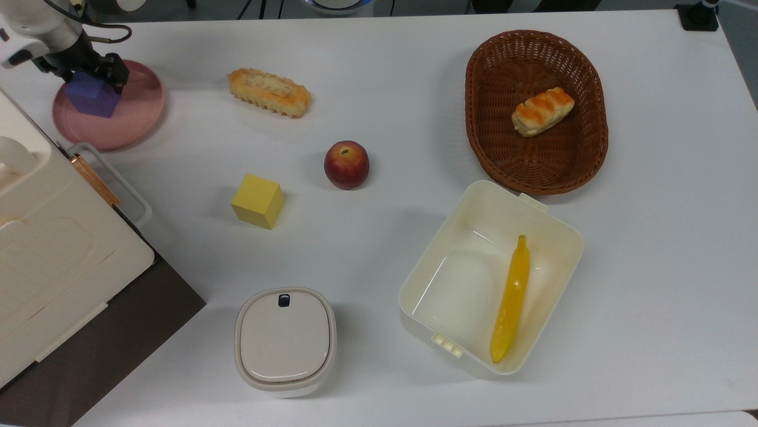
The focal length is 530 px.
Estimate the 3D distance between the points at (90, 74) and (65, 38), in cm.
12.0
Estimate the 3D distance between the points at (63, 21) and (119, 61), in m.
0.14
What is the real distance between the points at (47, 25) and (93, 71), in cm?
15.3
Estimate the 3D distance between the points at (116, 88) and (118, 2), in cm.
27.2
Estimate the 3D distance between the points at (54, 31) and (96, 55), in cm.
12.1
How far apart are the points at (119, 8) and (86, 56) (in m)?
0.17
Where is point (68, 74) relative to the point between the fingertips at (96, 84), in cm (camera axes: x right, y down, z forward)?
-3.6, -1.2, -2.4
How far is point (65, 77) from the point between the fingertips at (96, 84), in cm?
4.9
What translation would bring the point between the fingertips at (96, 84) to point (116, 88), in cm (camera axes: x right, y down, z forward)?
4.7, 1.1, -1.8
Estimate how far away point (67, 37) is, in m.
0.77
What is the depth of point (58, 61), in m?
0.81
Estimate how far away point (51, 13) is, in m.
0.72
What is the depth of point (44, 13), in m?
0.71
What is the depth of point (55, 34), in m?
0.75
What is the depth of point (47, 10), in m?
0.71
